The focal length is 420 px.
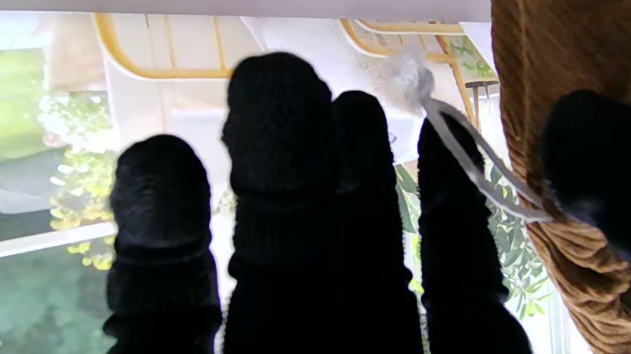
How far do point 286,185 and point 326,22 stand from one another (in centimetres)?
49.4

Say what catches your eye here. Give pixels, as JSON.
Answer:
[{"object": "knotted drawstring", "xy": [452, 135]}]

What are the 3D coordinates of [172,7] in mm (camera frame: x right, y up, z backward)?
(-139, 166, -407)

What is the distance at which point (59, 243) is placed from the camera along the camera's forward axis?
0.393 metres

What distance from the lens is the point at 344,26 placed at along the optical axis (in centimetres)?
54.0

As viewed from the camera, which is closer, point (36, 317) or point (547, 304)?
point (36, 317)

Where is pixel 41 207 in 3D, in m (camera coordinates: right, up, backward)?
(-0.241, -0.026, -0.388)

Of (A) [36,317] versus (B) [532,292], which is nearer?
(A) [36,317]

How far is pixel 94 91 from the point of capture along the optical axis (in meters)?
0.413

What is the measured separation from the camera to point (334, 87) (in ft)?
1.735

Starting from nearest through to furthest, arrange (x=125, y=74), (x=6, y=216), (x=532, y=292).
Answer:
(x=6, y=216) < (x=125, y=74) < (x=532, y=292)

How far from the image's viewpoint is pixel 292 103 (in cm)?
6.7

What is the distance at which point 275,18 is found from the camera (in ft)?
1.615

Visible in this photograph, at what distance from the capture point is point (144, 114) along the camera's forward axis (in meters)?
0.432

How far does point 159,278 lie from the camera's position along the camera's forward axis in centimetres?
9.7

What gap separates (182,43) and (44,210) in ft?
0.682

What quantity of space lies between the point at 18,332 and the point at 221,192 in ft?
0.677

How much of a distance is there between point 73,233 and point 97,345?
0.104 m
